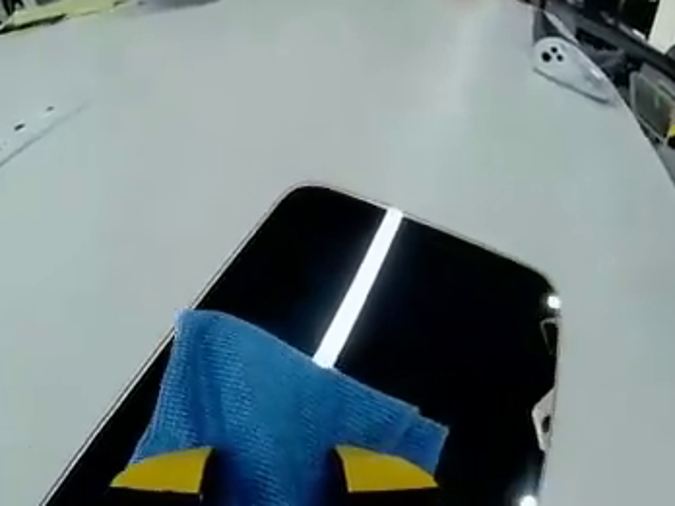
### How far back from the lens is the blue cleaning cloth at (x=276, y=439)? Give it in millimeters. No need to be exact. Don't guess: give "unknown" if it isn't shown.
I'd say 115 mm.

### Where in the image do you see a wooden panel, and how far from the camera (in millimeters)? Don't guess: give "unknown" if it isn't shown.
unknown

